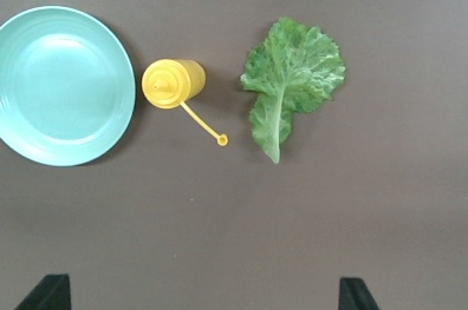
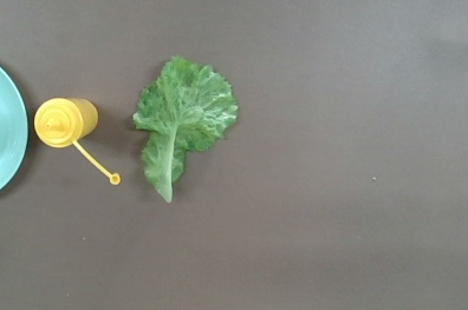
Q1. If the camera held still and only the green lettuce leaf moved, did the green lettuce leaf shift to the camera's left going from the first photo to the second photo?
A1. Yes.

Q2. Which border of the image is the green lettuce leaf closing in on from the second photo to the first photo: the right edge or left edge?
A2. Right edge.

